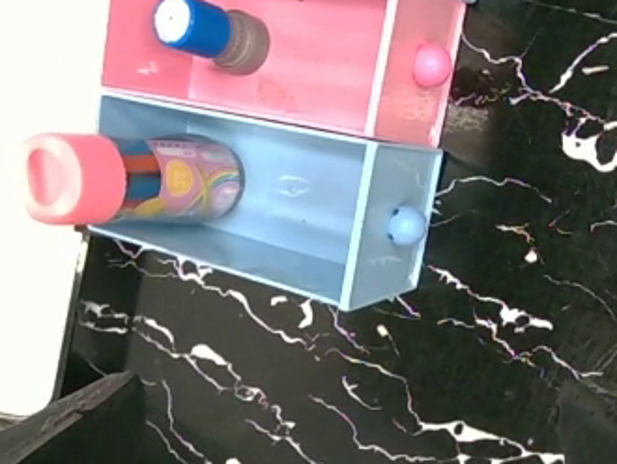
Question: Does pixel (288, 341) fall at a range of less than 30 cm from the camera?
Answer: no

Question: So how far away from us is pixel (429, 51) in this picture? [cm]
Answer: around 32.9 cm

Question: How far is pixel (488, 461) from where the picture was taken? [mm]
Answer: around 359 mm

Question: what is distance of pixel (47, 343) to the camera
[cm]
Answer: around 47.8 cm

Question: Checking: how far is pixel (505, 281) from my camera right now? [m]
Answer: around 0.355 m

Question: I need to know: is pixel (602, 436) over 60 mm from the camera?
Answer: yes

